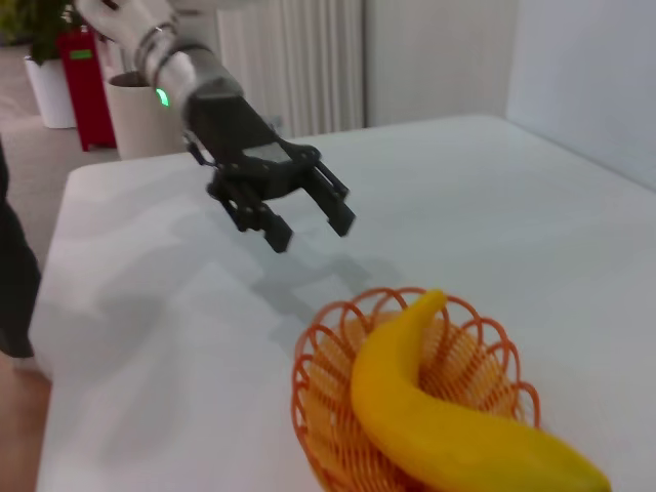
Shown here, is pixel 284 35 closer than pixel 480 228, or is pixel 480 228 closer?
pixel 480 228

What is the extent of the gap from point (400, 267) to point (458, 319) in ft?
0.29

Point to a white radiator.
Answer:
(297,60)

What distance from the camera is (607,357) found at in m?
0.40

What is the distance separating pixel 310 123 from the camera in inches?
67.26

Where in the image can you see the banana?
(431,405)

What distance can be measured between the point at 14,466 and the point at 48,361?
1007 mm

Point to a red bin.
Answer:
(82,77)

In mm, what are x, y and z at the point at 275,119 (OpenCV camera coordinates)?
(-161, -346, 1677)

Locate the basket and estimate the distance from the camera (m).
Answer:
(318, 391), 0.353 m

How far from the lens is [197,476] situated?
334 millimetres

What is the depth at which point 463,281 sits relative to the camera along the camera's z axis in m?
0.50

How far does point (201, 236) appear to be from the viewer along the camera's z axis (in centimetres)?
60.2

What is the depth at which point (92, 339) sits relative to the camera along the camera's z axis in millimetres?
454

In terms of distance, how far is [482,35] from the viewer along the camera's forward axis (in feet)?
3.28

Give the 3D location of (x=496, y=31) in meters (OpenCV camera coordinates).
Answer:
(0.246, -0.329, 0.953)

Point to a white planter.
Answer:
(134, 117)

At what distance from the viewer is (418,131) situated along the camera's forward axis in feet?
2.84

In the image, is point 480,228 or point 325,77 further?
point 325,77

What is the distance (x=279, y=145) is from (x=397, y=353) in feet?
0.61

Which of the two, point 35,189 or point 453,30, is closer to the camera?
point 453,30

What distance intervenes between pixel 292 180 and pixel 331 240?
141 millimetres
